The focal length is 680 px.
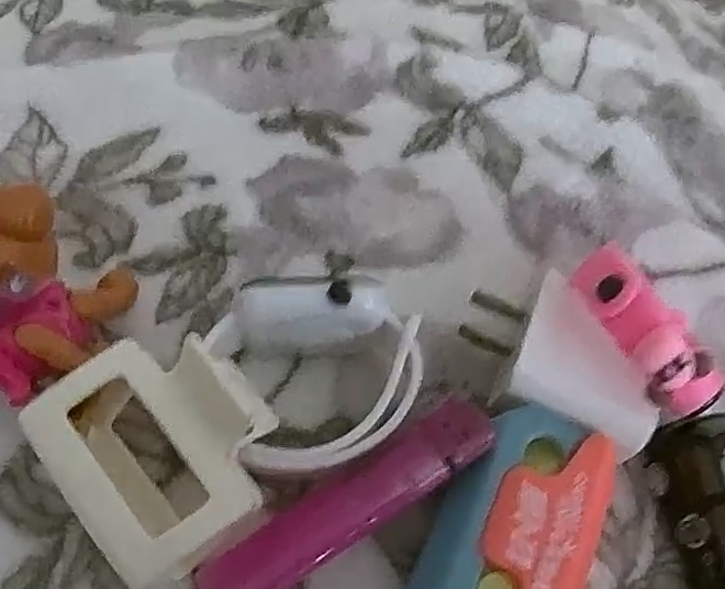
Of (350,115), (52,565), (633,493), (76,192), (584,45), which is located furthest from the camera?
(584,45)

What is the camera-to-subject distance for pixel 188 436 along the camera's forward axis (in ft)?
0.47

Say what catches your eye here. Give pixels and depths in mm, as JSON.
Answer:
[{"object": "pink toy", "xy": [649, 330], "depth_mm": 153}, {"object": "magenta stick", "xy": [342, 517], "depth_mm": 148}, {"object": "white plug", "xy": [548, 352], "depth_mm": 170}, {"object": "blue-and-coral case", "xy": [506, 549], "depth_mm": 147}, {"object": "white cabled gadget", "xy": [318, 309], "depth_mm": 161}]

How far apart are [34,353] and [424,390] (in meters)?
0.10

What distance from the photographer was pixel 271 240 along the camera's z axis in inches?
8.13

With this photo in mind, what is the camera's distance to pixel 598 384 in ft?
0.55

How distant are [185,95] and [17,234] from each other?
0.09 metres

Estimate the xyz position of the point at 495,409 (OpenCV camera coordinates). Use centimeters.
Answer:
(3.6, 3.0, 17.8)

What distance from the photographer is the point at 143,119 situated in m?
0.23

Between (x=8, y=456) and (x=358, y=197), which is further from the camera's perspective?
(x=358, y=197)

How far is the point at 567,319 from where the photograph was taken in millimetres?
175

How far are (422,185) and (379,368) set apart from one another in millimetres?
71

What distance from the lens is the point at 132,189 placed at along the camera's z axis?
0.21 m

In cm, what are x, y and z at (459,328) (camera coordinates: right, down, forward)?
(2.7, 0.9, 18.8)

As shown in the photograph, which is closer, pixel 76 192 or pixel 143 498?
pixel 143 498

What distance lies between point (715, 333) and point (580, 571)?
0.11 m

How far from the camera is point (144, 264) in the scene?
0.647 feet

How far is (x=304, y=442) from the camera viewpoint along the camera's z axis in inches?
6.84
